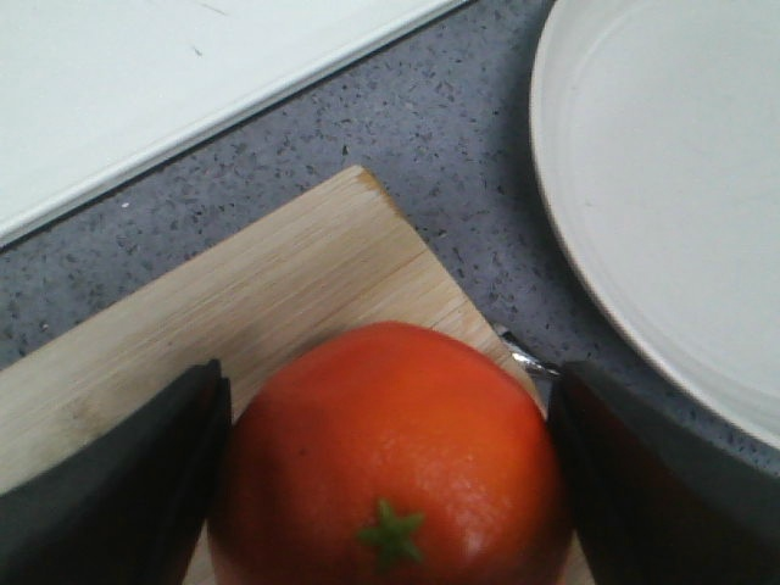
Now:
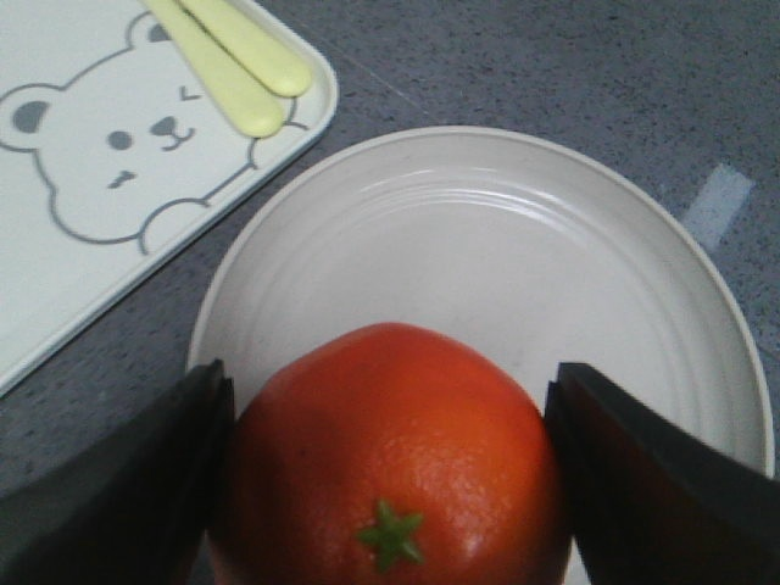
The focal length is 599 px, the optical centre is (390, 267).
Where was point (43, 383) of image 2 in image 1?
[366, 72]
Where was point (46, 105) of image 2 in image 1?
out of view
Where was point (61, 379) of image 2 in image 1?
[383, 73]
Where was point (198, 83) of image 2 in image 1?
out of view
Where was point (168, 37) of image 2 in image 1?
out of view
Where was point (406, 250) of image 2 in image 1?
[735, 31]
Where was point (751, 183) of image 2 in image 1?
out of view
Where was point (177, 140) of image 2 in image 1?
out of view
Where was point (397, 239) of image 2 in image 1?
[727, 18]
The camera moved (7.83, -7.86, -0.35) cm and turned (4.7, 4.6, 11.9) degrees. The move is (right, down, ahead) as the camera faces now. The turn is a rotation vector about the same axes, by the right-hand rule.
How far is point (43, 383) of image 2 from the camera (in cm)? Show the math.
Same point in image 1: (366, 72)
Lens distortion: small
Without the rotation = (366, 72) rotated by (-4.7, -4.6, -11.9) degrees = (285, 137)
Disparity in y = 137 - 383 = -246 px
Pixels from centre = 137 - 267 = -130 px
Depth = (focal length * move down - pixels from centre * move ahead) / disparity = (599 * (-7.86) - (-130) * (-0.35)) / (-246) = (-4708.14 - 45.5) / (-246) = -4753.64 / (-246) = 19.3 cm
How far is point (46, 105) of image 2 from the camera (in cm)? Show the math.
Same point in image 1: out of view, so can't triangulate
Depth ≈ 23.7 cm
